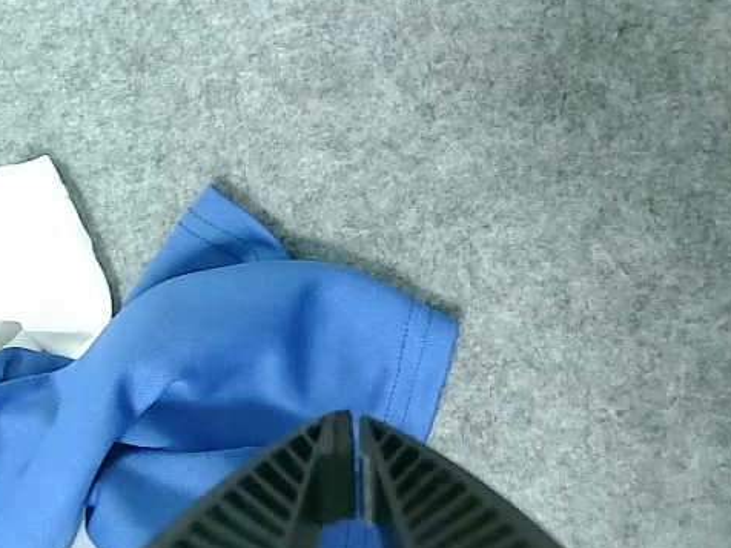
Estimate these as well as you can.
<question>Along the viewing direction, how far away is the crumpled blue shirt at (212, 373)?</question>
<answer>That's 0.228 m.</answer>
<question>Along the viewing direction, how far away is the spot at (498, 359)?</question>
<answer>That's 0.252 m.</answer>
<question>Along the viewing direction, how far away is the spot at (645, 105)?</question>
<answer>That's 0.240 m.</answer>
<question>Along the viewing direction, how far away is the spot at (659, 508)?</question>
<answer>That's 0.244 m.</answer>
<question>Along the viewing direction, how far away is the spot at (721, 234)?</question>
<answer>That's 0.236 m.</answer>
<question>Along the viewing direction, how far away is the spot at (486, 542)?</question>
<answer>That's 0.090 m.</answer>
